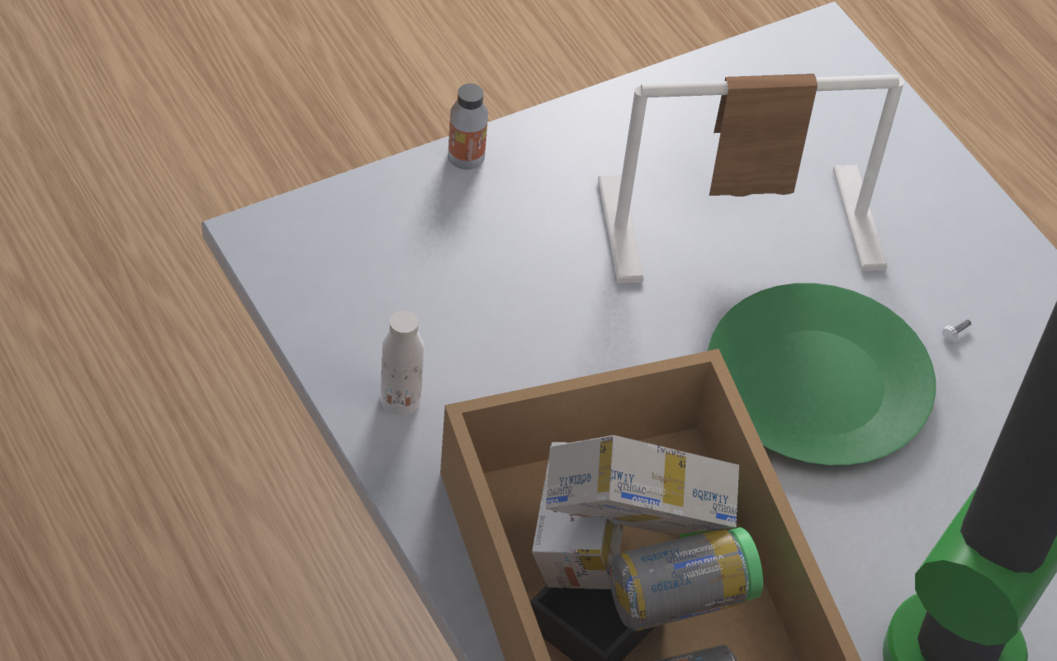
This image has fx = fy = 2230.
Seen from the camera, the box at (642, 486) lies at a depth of 2.11 m.
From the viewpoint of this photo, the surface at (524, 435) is 2.34 m away.
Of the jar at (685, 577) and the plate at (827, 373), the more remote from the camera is the plate.
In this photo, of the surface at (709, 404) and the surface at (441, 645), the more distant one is the surface at (441, 645).
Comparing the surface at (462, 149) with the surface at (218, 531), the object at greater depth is the surface at (218, 531).
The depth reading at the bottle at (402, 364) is 2.34 m.
